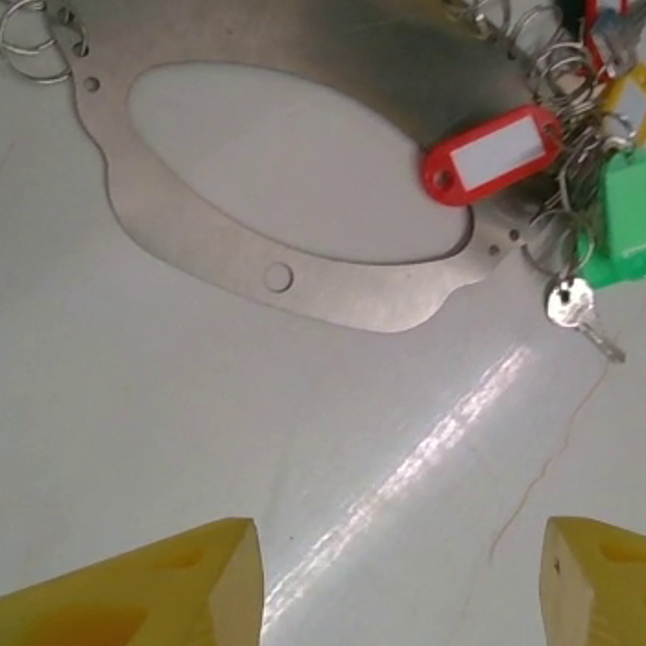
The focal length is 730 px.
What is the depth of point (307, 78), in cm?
22.6
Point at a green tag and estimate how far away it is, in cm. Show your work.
Location: (634, 250)
Endpoints: (611, 157), (628, 281)
Span in the image = sqrt((628 - 611)^2 + (281 - 157)^2) = 125 px
Real span ≈ 4.6 cm
Depth = focal length * real span / span in the image = 730 * 4.6 / 125 = 26.9 cm
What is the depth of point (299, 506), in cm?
22.1
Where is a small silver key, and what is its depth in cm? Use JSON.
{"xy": [571, 296], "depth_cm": 26.3}
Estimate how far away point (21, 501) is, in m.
0.191
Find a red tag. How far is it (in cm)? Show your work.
Location: (510, 148)
Endpoints: (424, 188), (560, 124)
Span in the image = sqrt((560 - 424)^2 + (188 - 124)^2) = 150 px
Real span ≈ 5.1 cm
Depth = focal length * real span / span in the image = 730 * 5.1 / 150 = 24.8 cm
